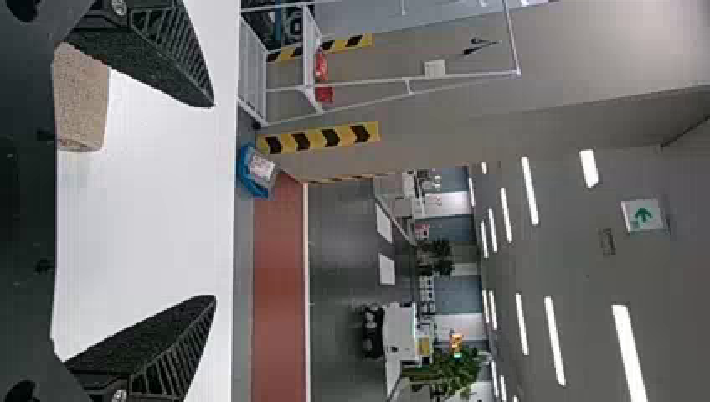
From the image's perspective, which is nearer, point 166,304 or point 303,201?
point 166,304

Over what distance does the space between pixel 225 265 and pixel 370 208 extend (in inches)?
230.42

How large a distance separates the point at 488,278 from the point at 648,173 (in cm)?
989.6

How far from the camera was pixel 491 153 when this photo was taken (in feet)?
8.493

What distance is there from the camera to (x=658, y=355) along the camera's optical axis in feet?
9.381

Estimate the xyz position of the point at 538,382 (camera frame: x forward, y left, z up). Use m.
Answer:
(6.734, -3.322, -3.425)

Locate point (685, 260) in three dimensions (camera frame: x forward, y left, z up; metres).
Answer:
(2.442, -2.203, -0.413)

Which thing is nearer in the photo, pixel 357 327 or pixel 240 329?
pixel 240 329

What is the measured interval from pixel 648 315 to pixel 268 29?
3.701 m

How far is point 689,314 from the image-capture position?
96.70 inches

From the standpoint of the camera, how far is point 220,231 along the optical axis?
484 millimetres

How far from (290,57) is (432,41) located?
93.4cm

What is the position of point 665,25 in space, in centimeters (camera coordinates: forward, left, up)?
(191.4, -161.7, 92.0)

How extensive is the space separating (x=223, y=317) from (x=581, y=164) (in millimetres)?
4429

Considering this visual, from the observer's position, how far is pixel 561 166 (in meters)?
4.637

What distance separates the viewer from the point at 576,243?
171.30 inches

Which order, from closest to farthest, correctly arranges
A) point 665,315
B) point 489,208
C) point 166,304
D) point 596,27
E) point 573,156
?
point 166,304
point 596,27
point 665,315
point 573,156
point 489,208

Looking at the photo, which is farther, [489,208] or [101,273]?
[489,208]

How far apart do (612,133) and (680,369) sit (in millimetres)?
1812

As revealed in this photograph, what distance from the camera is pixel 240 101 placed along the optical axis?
2054mm

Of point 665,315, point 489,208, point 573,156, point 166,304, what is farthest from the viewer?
point 489,208

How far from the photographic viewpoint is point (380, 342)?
16.046 ft

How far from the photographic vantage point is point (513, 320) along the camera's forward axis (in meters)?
8.561
